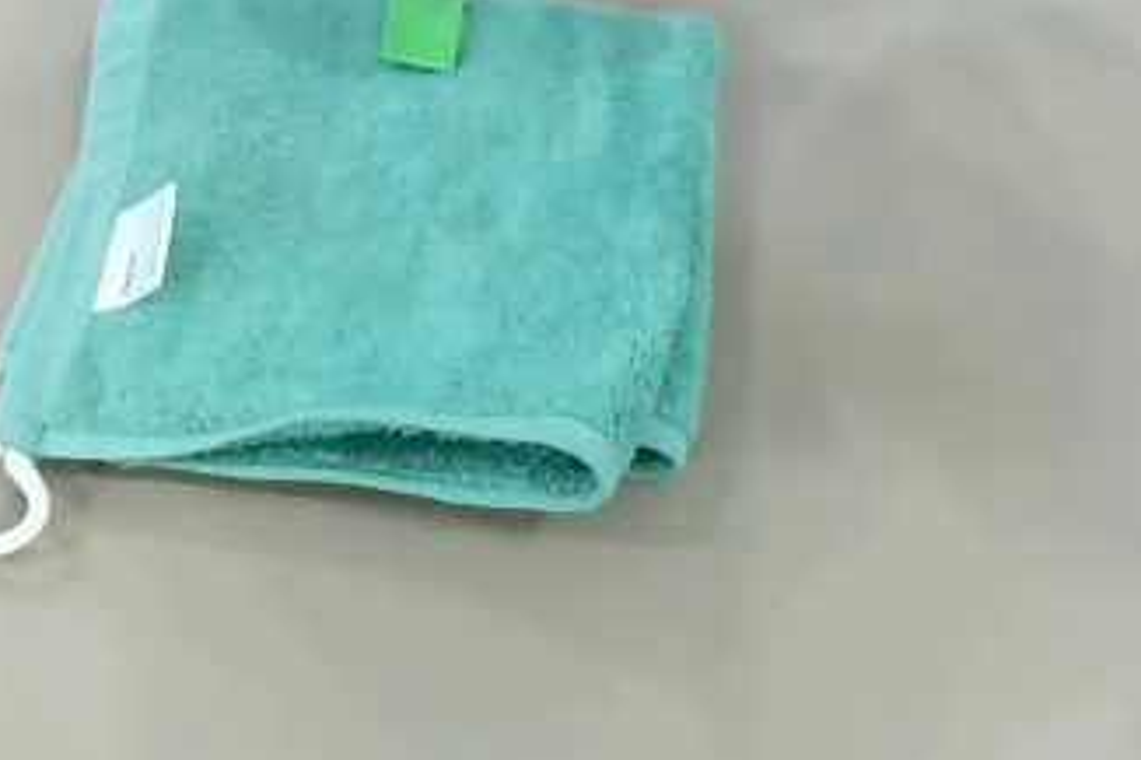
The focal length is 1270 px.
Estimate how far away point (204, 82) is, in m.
0.396
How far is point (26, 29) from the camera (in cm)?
41.4
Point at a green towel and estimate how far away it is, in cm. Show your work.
Location: (439, 285)
Edges: (64, 199), (708, 270)
Apparent span = sqrt((708 - 64)^2 + (270 - 199)^2) = 648 px
Physical span: about 19.8 cm
Distance from the camera = focal length * physical span / apparent span = 1270 * 19.8 / 648 = 38.8 cm
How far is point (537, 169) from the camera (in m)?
0.378
